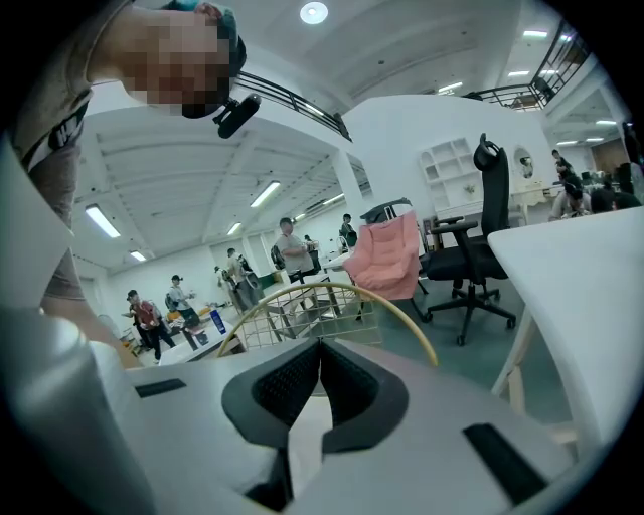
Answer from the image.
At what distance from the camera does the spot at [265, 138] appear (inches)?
72 inches
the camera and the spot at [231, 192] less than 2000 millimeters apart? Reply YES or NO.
NO
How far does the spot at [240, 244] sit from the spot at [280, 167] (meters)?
3.21 meters
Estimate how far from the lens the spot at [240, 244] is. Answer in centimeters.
492 centimeters
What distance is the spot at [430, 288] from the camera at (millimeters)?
1458 millimeters
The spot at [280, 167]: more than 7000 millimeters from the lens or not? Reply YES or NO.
NO
